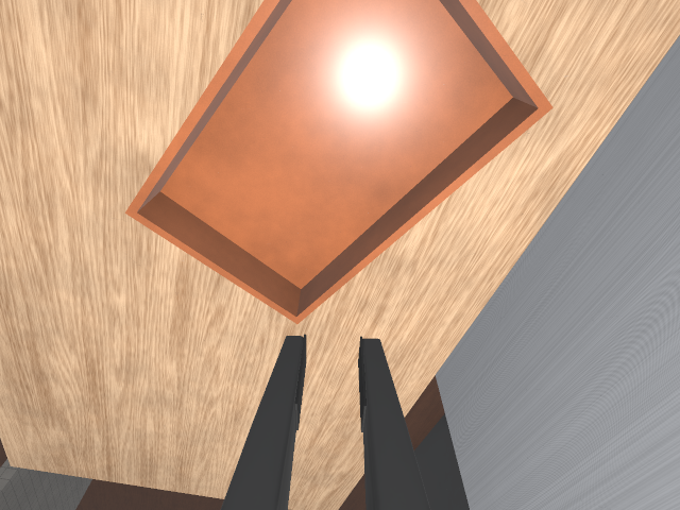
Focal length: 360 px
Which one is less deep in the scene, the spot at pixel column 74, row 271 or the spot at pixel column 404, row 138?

The spot at pixel column 404, row 138.

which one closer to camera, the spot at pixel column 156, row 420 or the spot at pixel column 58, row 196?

The spot at pixel column 58, row 196.

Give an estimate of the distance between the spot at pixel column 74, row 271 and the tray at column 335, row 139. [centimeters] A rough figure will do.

29 centimeters.

